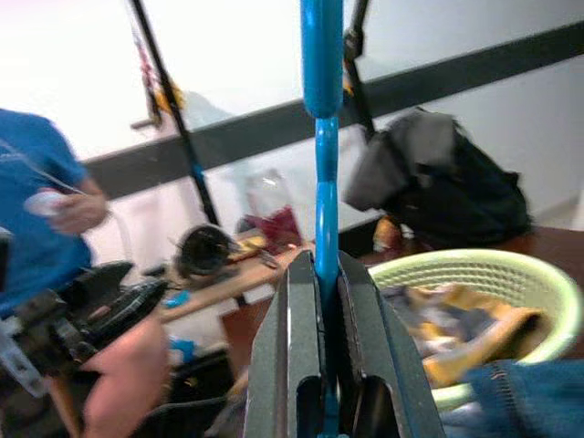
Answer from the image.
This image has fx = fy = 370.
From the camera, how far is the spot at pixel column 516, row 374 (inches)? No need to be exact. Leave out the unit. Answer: 8
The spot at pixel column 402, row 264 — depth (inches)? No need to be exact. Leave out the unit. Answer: 20
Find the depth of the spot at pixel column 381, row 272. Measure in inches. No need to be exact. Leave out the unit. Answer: 20
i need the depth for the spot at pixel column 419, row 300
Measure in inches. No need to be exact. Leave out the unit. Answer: 19
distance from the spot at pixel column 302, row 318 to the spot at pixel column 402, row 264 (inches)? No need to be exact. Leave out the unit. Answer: 19
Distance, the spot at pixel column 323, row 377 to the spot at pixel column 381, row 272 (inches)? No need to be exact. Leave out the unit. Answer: 19
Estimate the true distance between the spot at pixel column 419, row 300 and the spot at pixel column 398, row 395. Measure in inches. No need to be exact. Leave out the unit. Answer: 18
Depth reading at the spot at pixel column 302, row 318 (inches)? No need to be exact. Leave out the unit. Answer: 3
